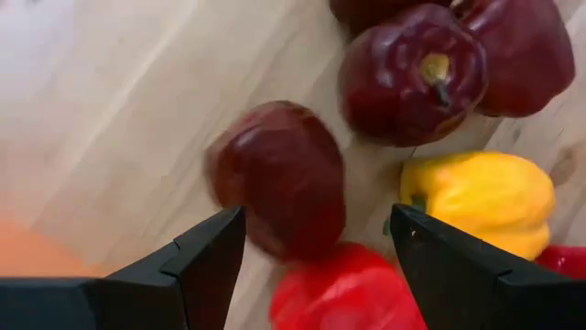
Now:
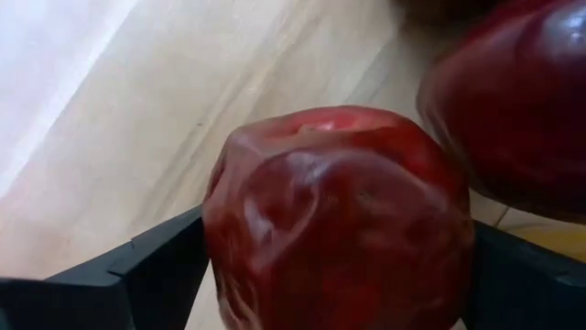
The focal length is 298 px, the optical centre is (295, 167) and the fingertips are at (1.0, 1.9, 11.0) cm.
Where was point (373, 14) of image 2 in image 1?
[329, 29]
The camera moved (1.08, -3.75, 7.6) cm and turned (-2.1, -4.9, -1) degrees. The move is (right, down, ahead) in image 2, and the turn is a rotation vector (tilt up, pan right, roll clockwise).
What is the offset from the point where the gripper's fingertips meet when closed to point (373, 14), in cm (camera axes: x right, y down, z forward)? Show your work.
Match in image 1: (329, 29)
Lens distortion: small
With the camera's turn undone = (329, 29) rotated by (2.1, 4.9, 1) degrees = (359, 14)
Disparity in x = 359 - 373 = -14 px
Pixels from centre = 359 - 295 = 64 px
Depth = (focal length * move right - pixels from centre * move ahead) / disparity = (298 * 1.08 - 64 * 7.6) / (-14) = (321.84 - 486.4) / (-14) = -164.56 / (-14) = 11.8 cm
Right of the camera = (x - centre x) * depth / focal length = (373 - 295) * 11.8 / 298 = 3.1 cm
Down from the camera = (y - centre y) * depth / focal length = (14 - 167) * 11.8 / 298 = -6.1 cm
Offset = (right, down, depth) - fingertips = (3.1, -6.1, 11.8) - (1.0, 1.9, 11.0) = (2.1, -8.0, 0.8) cm
Between the fingers? no
